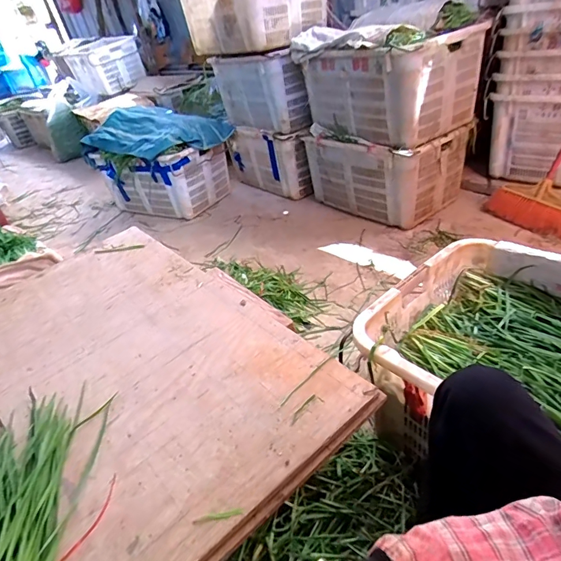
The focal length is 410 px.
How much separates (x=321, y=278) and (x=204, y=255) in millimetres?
547

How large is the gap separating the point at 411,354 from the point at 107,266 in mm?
752

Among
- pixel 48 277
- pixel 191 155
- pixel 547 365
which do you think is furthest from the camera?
pixel 191 155

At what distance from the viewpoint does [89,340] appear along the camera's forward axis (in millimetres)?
813

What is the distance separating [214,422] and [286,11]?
5.198 ft

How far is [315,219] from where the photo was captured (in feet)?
6.367

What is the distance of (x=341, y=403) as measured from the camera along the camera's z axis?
0.604 m

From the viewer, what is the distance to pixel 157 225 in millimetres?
2115

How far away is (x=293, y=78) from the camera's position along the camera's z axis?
1.720 meters

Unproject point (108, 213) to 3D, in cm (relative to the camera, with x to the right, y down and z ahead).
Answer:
(-96.8, -37.9, 231.5)

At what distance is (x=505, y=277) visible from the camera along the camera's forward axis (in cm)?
93.7

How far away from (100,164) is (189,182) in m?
0.505

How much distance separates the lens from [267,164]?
2087 millimetres

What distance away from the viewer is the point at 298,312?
1369 mm

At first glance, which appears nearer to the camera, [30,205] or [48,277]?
[48,277]

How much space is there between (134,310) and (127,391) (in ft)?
0.707

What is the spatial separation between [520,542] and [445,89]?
144.0 cm

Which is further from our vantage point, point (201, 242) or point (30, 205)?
point (30, 205)

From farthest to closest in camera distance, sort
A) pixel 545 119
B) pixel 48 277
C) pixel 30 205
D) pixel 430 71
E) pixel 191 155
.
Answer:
pixel 30 205, pixel 191 155, pixel 545 119, pixel 430 71, pixel 48 277

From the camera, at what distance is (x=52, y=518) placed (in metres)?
0.528

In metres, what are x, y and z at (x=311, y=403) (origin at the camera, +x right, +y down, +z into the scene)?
(0.046, 0.183, 0.613)

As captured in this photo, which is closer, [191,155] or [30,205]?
[191,155]

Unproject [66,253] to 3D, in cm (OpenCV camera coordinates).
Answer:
(-105.7, -13.5, 202.4)
